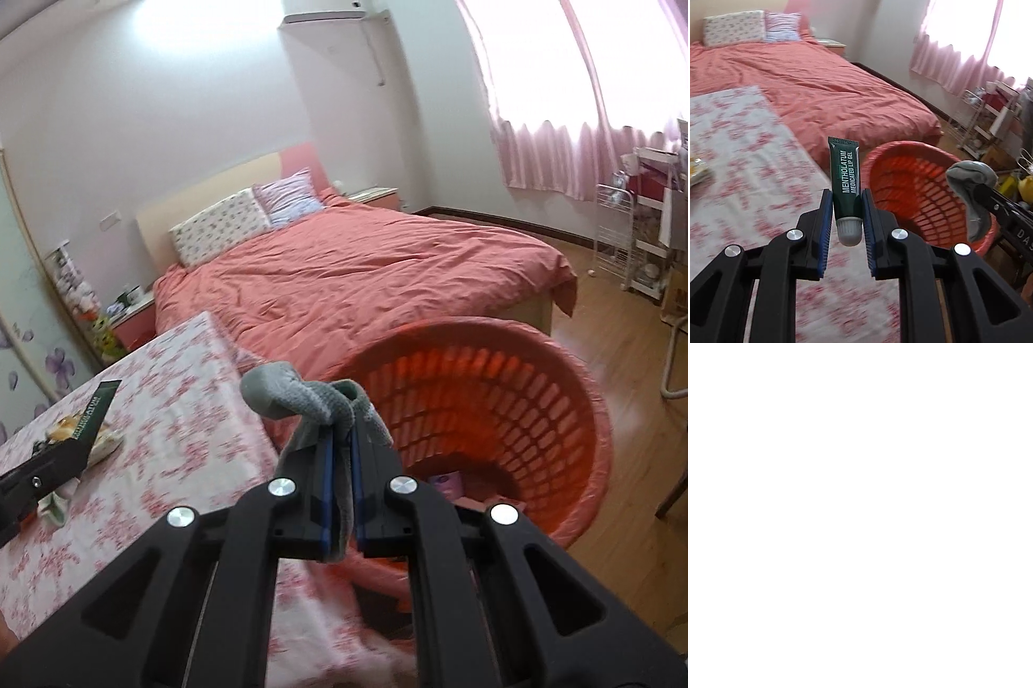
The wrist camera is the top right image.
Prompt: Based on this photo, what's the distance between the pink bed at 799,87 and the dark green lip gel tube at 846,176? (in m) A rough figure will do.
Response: Approx. 1.11 m

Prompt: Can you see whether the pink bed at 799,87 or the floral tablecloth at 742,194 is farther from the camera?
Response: The pink bed

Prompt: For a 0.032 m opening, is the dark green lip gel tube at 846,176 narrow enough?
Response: Yes

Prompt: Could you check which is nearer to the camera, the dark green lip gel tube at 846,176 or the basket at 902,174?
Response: The dark green lip gel tube

